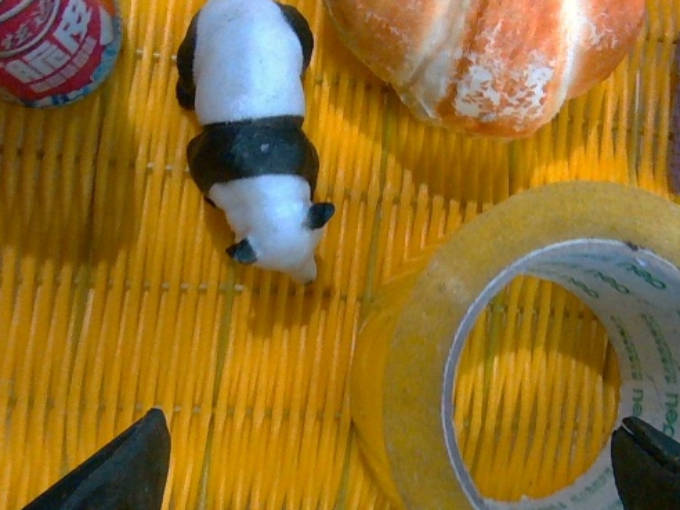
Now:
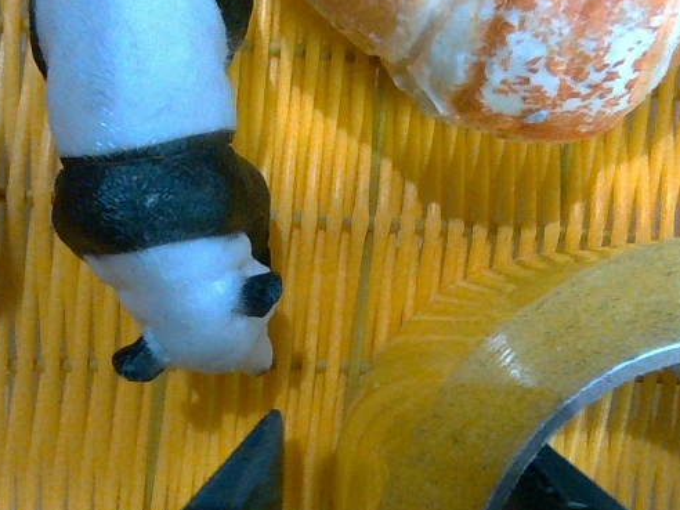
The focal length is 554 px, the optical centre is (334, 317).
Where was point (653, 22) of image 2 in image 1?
[550, 64]
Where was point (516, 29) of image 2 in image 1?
[474, 64]
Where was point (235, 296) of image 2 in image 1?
[305, 214]
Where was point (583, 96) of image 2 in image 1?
[515, 105]
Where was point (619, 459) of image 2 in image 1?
[554, 371]
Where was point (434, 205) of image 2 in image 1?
[423, 185]
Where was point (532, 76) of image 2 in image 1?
[484, 92]
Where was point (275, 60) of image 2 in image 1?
[318, 86]
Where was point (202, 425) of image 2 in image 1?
[258, 333]
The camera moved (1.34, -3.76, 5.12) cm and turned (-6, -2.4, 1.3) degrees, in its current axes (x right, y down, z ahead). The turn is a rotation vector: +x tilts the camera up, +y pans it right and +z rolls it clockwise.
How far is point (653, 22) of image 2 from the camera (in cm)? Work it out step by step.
In image 1: (550, 64)
Lens distortion: small
Corrected for the turn = (550, 64) rotated by (6, 2.4, -1.3) degrees = (584, -21)
Disparity in x = 584 - 653 = -69 px
Pixels from centre = 584 - 334 = 250 px
Depth = (focal length * move right - pixels from centre * move ahead) / disparity = (554 * 1.34 - 250 * 5.12) / (-69) = (742.36 - 1280) / (-69) = -537.64 / (-69) = 7.8 cm
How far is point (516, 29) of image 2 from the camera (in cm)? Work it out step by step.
In image 1: (474, 64)
Lens distortion: small
Corrected for the turn = (474, 64) rotated by (6, 2.4, -1.3) degrees = (501, -17)
Disparity in y = -17 - 29 = -46 px
Pixels from centre = -17 - 317 = -334 px
Depth = (focal length * move down - pixels from centre * move ahead) / disparity = (554 * (-3.76) - (-334) * 5.12) / (-46) = (-2083.04 - (-1710.08)) / (-46) = -372.96 / (-46) = 8.1 cm
